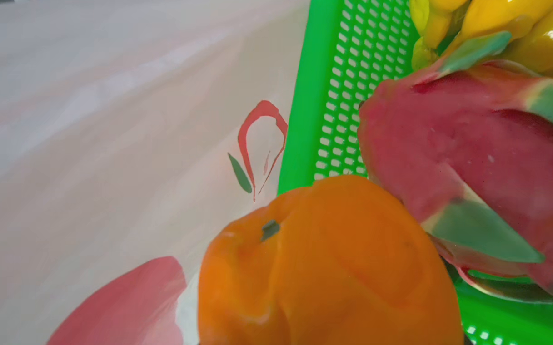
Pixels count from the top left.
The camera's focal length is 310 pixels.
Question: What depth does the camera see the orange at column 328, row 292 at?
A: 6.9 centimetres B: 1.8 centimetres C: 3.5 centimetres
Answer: A: 6.9 centimetres

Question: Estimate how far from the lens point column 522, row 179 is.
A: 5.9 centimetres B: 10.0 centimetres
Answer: B: 10.0 centimetres

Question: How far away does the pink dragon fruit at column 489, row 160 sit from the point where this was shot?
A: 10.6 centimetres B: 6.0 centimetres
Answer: A: 10.6 centimetres

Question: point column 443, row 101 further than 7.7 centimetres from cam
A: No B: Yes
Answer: B: Yes

